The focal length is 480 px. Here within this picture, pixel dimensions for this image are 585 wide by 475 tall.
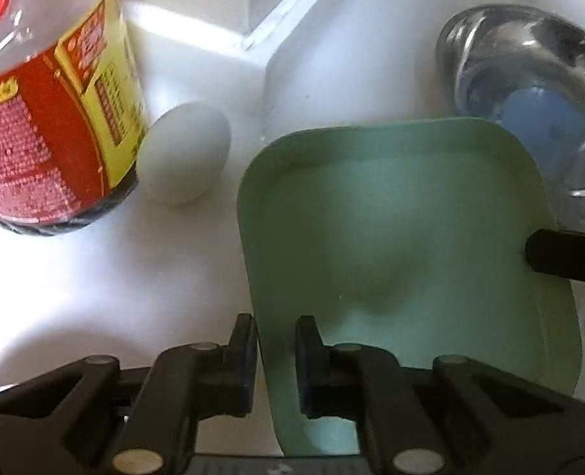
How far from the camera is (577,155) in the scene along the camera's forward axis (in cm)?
29.4

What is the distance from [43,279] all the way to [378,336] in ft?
0.56

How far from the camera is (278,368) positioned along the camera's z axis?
0.16m

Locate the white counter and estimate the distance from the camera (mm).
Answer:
(52, 290), 225 mm

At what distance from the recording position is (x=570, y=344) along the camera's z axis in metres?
0.17

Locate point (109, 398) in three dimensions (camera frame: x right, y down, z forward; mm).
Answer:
(-35, 32, 85)

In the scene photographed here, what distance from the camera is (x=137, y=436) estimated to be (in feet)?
0.22

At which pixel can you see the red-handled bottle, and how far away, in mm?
[2, 46], 129 mm

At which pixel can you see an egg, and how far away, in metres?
(184,152), 0.229 metres

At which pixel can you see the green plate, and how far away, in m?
(393,238), 0.189 m

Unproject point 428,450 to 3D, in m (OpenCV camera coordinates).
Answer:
(0.020, 0.032, 0.064)

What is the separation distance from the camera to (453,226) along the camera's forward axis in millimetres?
192

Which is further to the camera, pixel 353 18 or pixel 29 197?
pixel 353 18

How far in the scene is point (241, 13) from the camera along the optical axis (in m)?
0.22

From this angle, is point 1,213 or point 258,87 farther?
point 258,87

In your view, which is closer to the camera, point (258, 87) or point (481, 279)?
point (481, 279)

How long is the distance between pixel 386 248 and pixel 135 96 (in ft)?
0.45

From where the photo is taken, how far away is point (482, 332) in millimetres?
182

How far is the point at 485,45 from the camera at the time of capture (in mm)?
299

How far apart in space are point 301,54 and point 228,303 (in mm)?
158

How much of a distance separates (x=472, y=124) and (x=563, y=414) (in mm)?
153
